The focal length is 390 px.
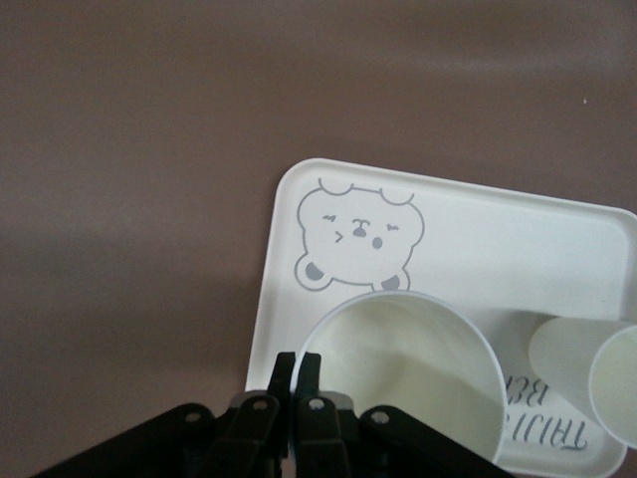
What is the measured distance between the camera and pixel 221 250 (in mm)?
310

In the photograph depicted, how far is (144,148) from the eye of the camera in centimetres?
31.0

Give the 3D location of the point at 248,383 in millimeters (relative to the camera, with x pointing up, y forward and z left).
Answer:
(-110, 301, 57)

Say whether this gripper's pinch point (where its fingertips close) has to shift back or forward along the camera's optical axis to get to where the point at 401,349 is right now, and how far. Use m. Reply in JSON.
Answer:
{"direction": "forward", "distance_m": 0.046}

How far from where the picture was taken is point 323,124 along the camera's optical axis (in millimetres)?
315

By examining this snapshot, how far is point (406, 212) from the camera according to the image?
1.029 feet

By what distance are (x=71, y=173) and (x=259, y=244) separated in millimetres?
161

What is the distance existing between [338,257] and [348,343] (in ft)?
0.347

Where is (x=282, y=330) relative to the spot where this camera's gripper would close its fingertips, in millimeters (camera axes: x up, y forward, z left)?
(-7, 143, 21)

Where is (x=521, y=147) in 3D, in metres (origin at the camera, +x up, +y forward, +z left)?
(0.080, 0.321, -0.167)

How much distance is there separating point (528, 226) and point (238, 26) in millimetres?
290

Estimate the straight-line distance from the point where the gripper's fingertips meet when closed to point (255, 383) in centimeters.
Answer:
15.2

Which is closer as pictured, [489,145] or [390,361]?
[390,361]

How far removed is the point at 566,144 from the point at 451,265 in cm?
14.3

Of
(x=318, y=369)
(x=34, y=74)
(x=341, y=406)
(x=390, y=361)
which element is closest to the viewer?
(x=341, y=406)

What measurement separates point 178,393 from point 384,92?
0.973ft

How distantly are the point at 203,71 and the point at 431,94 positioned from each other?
0.188 meters

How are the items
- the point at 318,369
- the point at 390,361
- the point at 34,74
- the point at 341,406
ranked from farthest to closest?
the point at 34,74 > the point at 390,361 > the point at 318,369 > the point at 341,406

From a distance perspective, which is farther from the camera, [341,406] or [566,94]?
[566,94]

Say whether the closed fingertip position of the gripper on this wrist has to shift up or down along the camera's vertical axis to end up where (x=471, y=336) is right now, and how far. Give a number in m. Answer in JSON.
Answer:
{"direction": "up", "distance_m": 0.025}

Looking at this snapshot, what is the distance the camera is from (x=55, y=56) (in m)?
0.308

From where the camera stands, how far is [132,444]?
3.87 inches

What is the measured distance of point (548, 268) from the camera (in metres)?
0.317

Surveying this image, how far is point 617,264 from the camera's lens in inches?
12.59

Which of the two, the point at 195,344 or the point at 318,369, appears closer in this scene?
the point at 318,369

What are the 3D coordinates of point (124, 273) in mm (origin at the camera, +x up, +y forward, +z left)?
(-24, 307, 157)

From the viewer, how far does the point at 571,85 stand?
324mm
